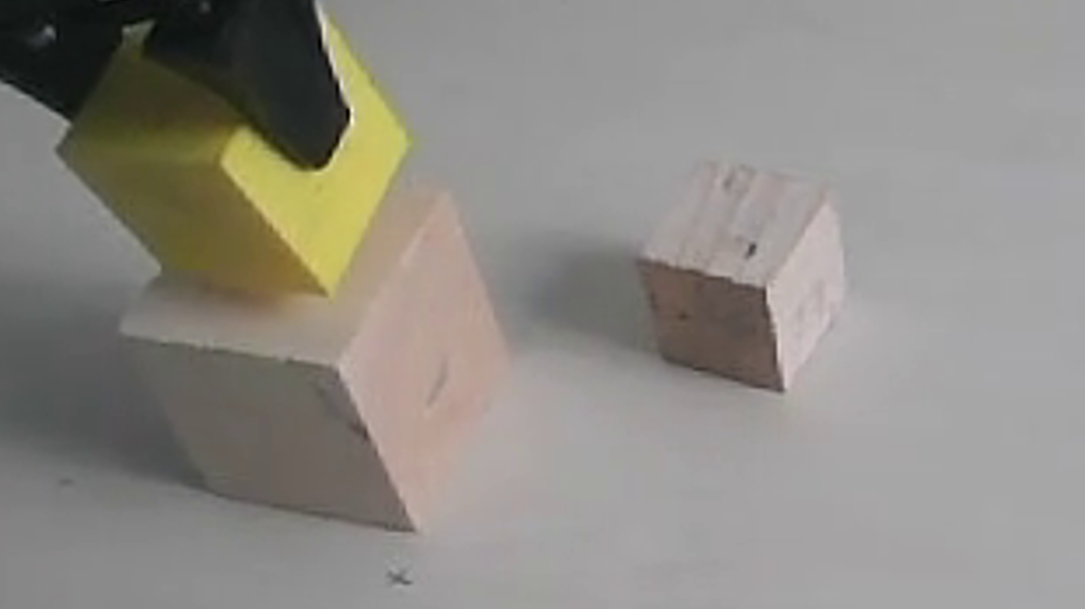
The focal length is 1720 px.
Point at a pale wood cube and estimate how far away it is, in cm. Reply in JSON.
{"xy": [747, 257], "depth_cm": 54.5}
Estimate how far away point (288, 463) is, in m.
0.552
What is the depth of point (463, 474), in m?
0.574
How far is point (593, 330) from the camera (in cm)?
60.7
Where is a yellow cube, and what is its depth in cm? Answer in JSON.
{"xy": [155, 145], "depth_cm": 46.1}
